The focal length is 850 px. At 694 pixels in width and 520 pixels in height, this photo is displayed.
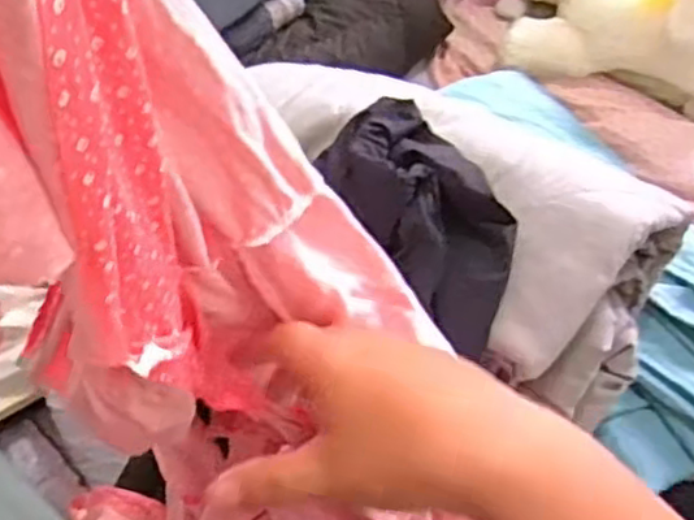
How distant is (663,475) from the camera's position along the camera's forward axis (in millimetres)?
681

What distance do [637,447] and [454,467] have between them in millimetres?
430

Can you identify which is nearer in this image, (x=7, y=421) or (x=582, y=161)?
(x=582, y=161)

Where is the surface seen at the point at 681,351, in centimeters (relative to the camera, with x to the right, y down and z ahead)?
(28.2, 7.7, 70.9)

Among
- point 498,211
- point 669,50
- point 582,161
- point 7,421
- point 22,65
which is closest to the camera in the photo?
point 22,65

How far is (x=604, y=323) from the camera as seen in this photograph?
614 mm

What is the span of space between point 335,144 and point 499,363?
0.708ft

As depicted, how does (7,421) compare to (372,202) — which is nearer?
(372,202)

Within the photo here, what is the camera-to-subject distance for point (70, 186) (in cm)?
23.5

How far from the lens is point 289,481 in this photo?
349mm

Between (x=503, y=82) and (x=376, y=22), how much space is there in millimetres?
162

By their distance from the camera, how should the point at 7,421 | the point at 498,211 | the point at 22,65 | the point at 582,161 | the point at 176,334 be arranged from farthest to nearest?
the point at 7,421
the point at 582,161
the point at 498,211
the point at 176,334
the point at 22,65

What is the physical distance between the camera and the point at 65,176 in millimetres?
232

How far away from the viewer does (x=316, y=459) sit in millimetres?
340

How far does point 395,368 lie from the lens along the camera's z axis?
1.116 ft

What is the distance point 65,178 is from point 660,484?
0.591 meters

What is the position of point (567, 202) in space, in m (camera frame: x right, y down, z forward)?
(0.159, -0.042, 0.613)

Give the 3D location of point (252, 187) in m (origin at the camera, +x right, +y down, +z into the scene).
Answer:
(-0.037, -0.028, 0.332)

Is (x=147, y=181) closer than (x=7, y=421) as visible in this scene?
Yes

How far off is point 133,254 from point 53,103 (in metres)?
0.079

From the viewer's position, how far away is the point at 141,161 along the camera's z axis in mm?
270

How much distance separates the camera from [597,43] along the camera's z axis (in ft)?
3.163

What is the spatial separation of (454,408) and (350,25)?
723 mm
